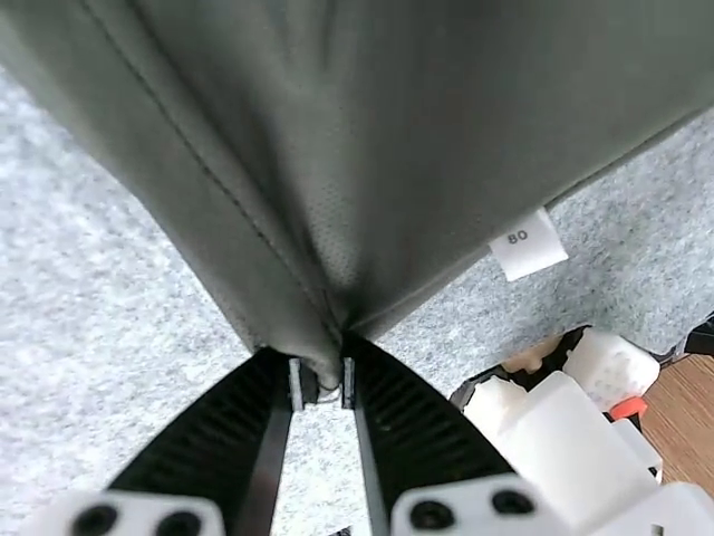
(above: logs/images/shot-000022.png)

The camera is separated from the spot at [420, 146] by 13.6 centimetres.
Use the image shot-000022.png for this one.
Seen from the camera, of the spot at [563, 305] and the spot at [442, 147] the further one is the spot at [563, 305].
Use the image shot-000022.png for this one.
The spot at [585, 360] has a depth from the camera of 22.4 centimetres.
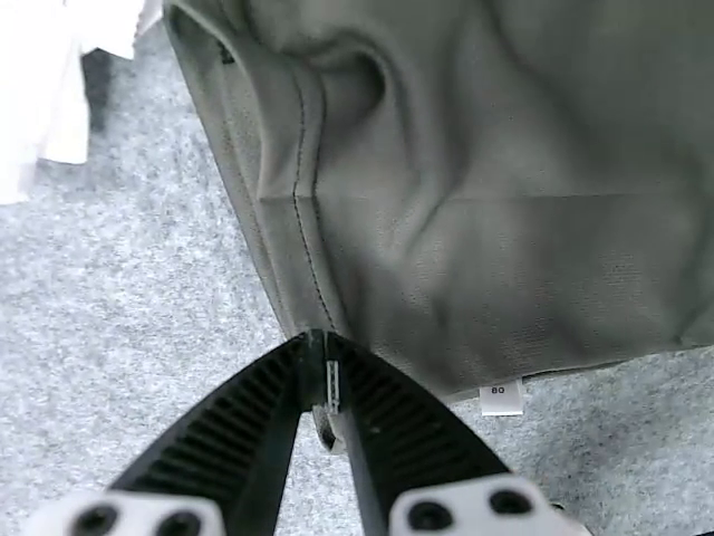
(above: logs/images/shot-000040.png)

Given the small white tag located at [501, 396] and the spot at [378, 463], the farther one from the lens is the small white tag located at [501, 396].
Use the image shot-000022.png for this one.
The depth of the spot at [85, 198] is 11.8 centimetres.
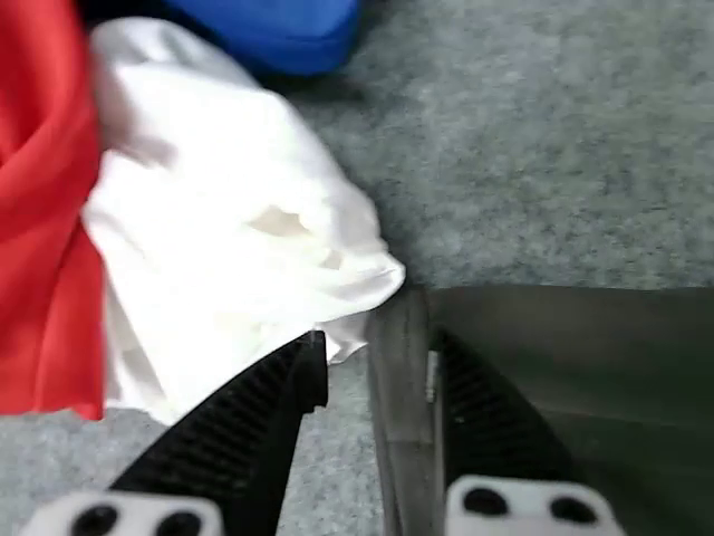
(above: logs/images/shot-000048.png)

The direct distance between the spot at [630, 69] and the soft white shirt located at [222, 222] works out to 14.7 centimetres.
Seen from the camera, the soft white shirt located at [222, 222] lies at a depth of 17.3 centimetres.
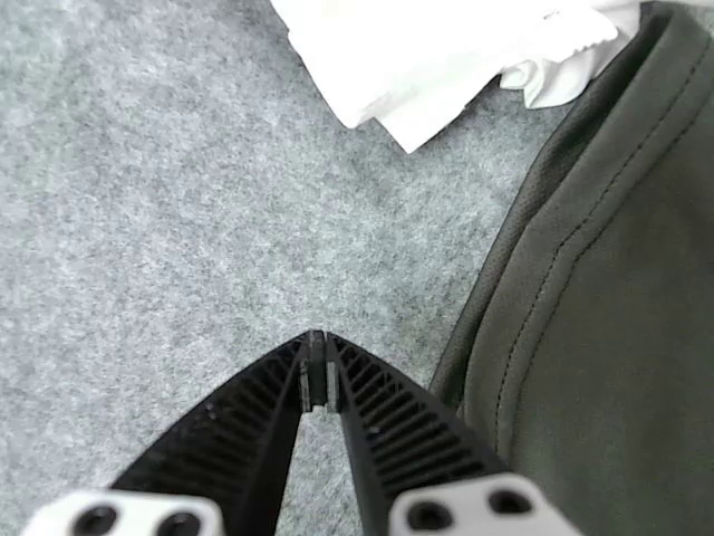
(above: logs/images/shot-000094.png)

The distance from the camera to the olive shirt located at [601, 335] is 15.3 centimetres.
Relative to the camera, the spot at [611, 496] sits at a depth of 15.9 centimetres.
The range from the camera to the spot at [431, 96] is 13.6 centimetres.
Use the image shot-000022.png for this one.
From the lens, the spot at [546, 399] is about 20.5 centimetres away.
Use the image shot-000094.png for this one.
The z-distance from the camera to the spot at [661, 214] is 14.6 centimetres.
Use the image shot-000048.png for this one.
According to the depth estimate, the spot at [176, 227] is 17.9 centimetres from the camera.
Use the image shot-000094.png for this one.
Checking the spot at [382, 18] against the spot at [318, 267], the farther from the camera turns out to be the spot at [318, 267].
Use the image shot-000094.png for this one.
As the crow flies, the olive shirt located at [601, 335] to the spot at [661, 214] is 3.9 centimetres.
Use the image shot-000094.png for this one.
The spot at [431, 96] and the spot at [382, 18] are 2.3 centimetres apart.
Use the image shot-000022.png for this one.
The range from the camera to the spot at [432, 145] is 13.7 centimetres.
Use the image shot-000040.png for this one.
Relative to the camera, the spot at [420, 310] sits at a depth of 18.2 centimetres.
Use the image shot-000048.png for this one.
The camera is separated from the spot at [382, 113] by 18.2 centimetres.
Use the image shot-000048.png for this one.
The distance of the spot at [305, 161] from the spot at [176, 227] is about 5.4 centimetres.
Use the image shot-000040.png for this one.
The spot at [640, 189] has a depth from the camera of 16.6 centimetres.
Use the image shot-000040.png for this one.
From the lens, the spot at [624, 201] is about 16.7 centimetres away.
